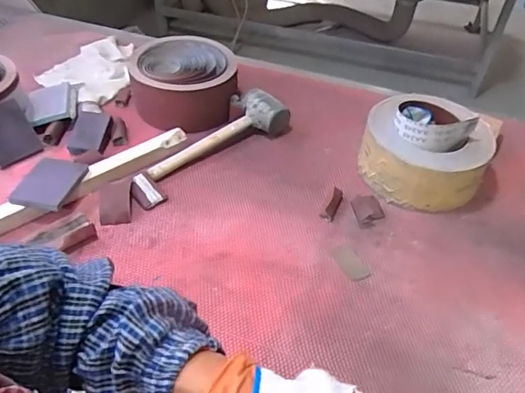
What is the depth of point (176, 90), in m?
1.113
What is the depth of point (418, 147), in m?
0.948
